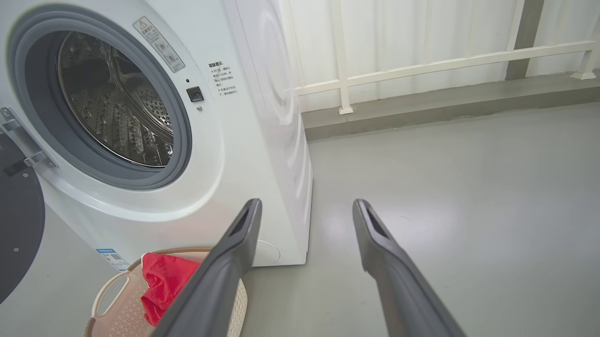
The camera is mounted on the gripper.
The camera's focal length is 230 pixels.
Input: From this vantage point, how far off is the spot at 105,102? In cm, please. Digits only.
Output: 68.9
Input: what is distance of the spot at 473,297 to the camera
In cm, please. Digits only.
Output: 47.2
Input: does the spot at 170,76 exceed 15 centimeters in distance from the camera
(Y/N)
Output: Y.
Input: Camera-wise, the spot at 193,72 or the spot at 152,181, which is closer?
Output: spot at 193,72
Input: Where along the depth axis is the spot at 352,159, counting from the camera? In cm, please. Digits only.
Output: 103.5
Input: Please report the distance between the lens and the spot at 343,59. In cm, please. Digits only.
Output: 115.5
